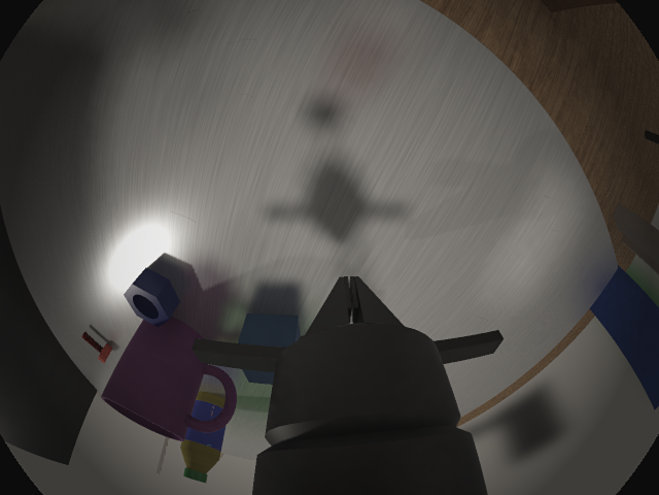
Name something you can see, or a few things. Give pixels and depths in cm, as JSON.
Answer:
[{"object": "bottle", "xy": [203, 443], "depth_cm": 18.5}, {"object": "nut", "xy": [155, 293], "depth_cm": 13.0}, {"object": "mug", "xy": [165, 382], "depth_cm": 12.3}, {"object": "bolt", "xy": [94, 343], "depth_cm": 18.8}, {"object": "cube", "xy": [270, 335], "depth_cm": 14.5}]

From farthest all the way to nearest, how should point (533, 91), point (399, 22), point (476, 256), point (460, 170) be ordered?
1. point (533, 91)
2. point (476, 256)
3. point (460, 170)
4. point (399, 22)

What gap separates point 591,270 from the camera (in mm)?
159

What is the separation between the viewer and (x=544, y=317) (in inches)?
7.50

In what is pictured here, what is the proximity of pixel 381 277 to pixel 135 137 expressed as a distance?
17.6 centimetres

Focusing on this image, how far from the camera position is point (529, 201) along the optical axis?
0.389 ft

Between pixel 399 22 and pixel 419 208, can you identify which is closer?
pixel 399 22

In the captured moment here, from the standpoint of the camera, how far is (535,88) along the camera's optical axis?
62.8 centimetres

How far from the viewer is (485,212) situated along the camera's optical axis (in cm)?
12.3

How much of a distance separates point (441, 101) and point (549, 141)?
90 mm

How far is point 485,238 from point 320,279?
11.3 centimetres

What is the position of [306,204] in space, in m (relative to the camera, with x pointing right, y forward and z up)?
(-0.012, 0.120, 0.022)

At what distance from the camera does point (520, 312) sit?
0.587 feet

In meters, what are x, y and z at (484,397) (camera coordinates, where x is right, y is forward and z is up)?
(0.289, 0.309, -0.279)

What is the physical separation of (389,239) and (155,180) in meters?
0.143

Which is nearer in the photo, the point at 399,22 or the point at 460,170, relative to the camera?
the point at 399,22

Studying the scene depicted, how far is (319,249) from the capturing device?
134mm

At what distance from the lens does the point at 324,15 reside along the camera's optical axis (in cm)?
7.1
